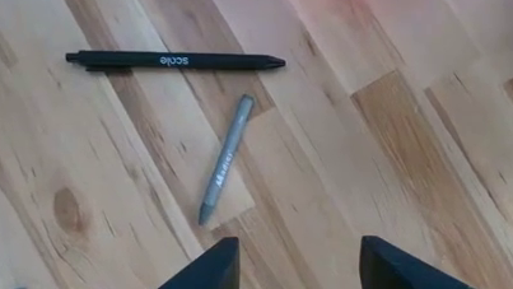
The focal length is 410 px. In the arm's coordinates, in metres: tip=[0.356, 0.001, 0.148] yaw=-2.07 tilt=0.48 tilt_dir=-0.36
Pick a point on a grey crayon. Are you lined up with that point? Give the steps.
Grey crayon: at (246, 103)
Going straight down, the gripper lands at: (301, 239)
Gap right in the picture ≈ -0.034 m
Gap up in the picture ≈ 0.088 m
Picture right, in the arm's axes = (cos(yaw), sin(yaw)) = (cos(-2.07), sin(-2.07)) = (-0.479, -0.878)
Picture up, in the arm's axes = (-sin(yaw), cos(yaw)) = (0.878, -0.479)
Move = gap right * picture right + gap up * picture up = -0.034 * (-0.479, -0.878) + 0.088 * (0.878, -0.479) = (0.094, -0.012) m
Target = tip + move = (0.356, 0.001) + (0.094, -0.012) = (0.450, -0.011) m
Distance to move = sqrt(0.094^2 + (-0.012)^2) = 0.095 m
Lined up (within 0.02 m)? 0.095 >= 0.02, so no
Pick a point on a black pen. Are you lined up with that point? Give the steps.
Black pen: at (101, 61)
Going straight down, the gripper lands at: (301, 239)
Gap right in the picture ≈ -0.131 m
Gap up in the picture ≈ 0.117 m
Picture right, in the arm's axes = (cos(yaw), sin(yaw)) = (cos(-2.07), sin(-2.07)) = (-0.479, -0.878)
Picture up, in the arm's axes = (-sin(yaw), cos(yaw)) = (0.878, -0.479)
Move = gap right * picture right + gap up * picture up = -0.131 * (-0.479, -0.878) + 0.117 * (0.878, -0.479) = (0.165, 0.059) m
Target = tip + move = (0.356, 0.001) + (0.165, 0.059) = (0.521, 0.060) m
Distance to move = sqrt(0.165^2 + 0.059^2) = 0.175 m
Lined up (within 0.02 m)? 0.175 >= 0.02, so no
